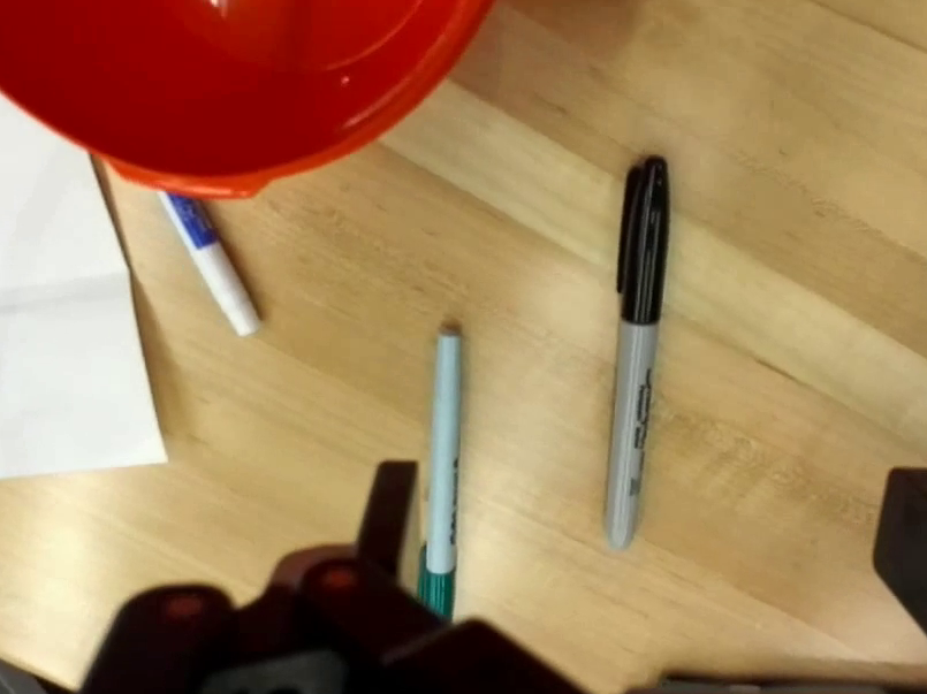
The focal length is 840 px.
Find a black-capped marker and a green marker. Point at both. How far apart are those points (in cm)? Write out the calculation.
Black-capped marker: at (637, 358), depth ≈ 26.9 cm
Green marker: at (442, 450), depth ≈ 28.6 cm
Difference in the image plane ≈ 7.0 cm
Depth difference = 28.6 - 26.9 = 1.7 cm
Straight-line distance = √(difference in the image plane² + depth difference²) = √(7.0² + 1.7²) = 7.2 cm
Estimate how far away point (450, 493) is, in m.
0.293
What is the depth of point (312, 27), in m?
0.240
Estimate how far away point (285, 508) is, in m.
0.310
